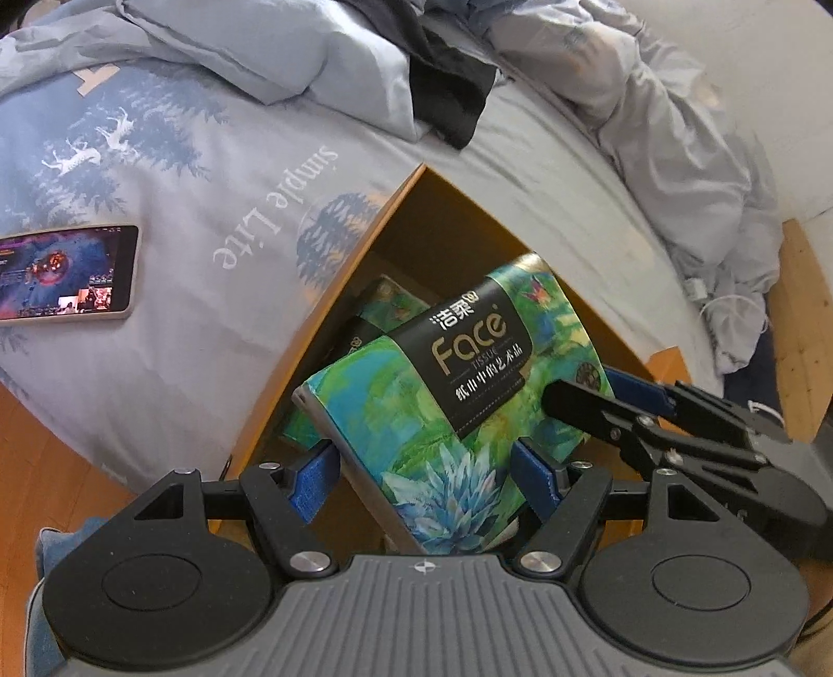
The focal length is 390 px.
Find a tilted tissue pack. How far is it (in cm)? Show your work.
Pixel: (453, 416)
Opposite edges: (413, 318), (520, 507)
Size in the image = √((520 - 413)² + (507 - 318)²) = 217 px
Actual size ≈ 8.3 cm
Distance from the camera = focal length · actual size / size in the image = 390 · 8.3 / 217 = 14.9 cm
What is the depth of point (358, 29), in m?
0.301
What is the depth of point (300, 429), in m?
0.238
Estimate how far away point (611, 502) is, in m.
0.091
